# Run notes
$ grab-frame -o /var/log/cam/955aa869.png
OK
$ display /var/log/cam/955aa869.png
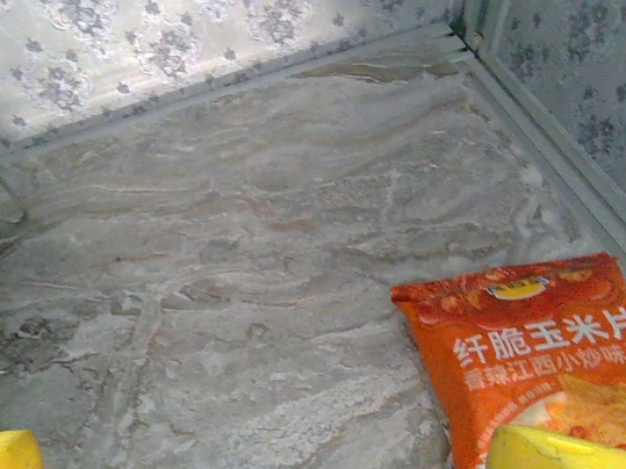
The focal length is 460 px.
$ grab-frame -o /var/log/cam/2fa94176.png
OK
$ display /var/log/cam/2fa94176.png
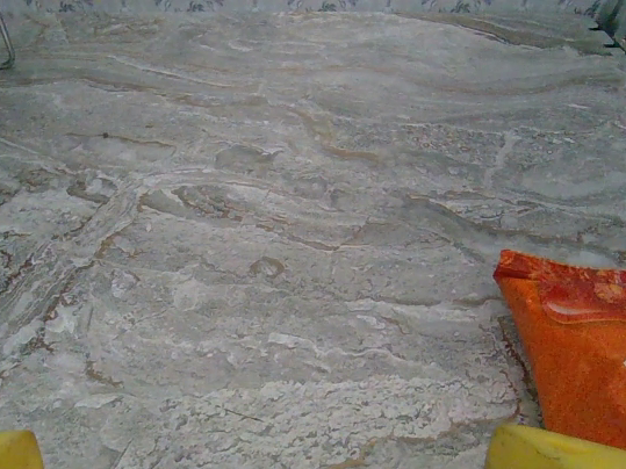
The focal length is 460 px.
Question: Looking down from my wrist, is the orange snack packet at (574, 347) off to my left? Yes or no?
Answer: No.

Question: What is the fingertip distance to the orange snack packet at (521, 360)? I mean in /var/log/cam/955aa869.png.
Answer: Around 18.5 centimetres.

